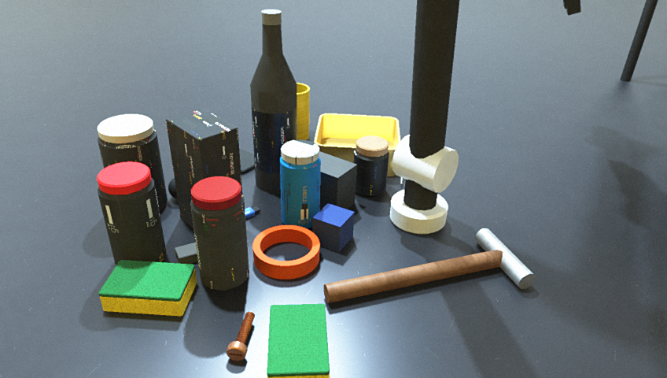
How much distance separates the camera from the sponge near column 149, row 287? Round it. around 25 in
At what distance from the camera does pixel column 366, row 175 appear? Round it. around 34 in
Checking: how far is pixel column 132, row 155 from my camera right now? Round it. around 30 in
